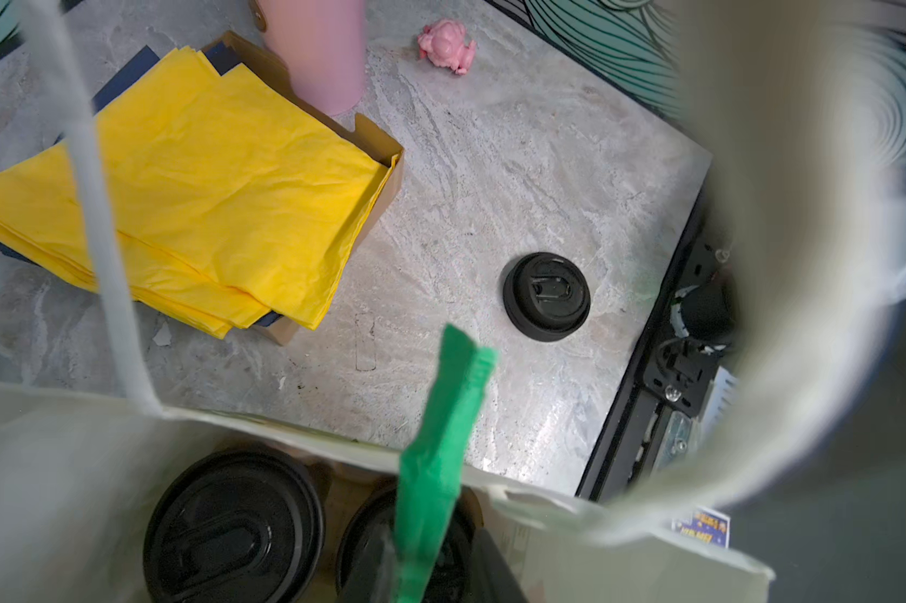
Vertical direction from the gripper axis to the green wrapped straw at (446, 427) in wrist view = up
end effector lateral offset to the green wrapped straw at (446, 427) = right by 0.4 cm
